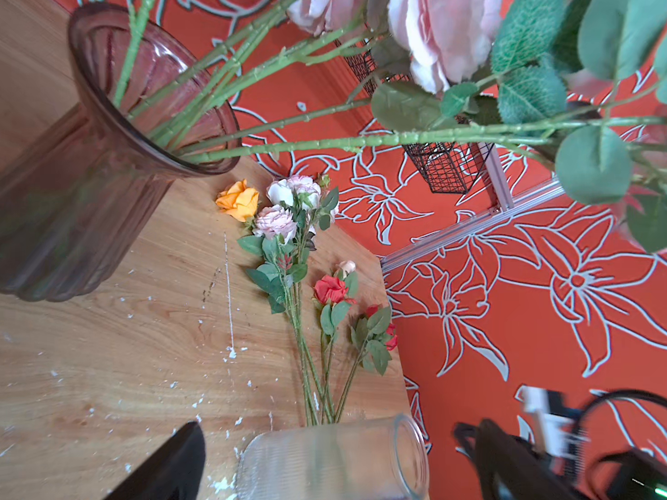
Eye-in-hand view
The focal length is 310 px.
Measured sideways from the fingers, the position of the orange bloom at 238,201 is 6 inches to the left.
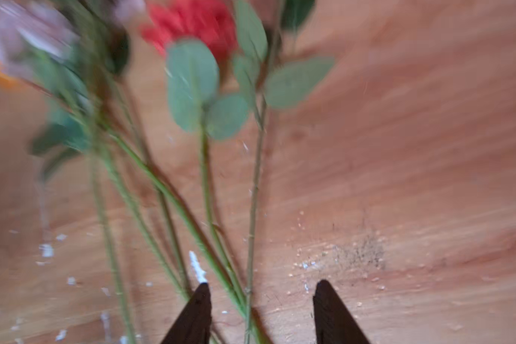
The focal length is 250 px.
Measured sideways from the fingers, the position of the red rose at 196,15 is 2 inches to the left.
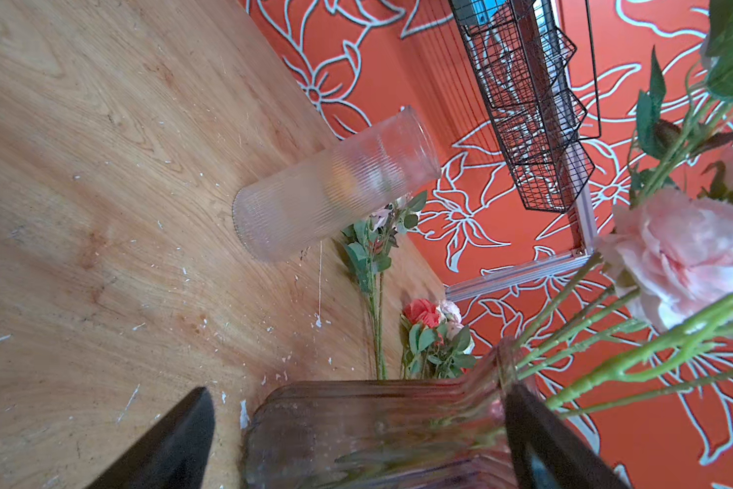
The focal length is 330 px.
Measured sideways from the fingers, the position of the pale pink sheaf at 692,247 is 7 inches to the right.
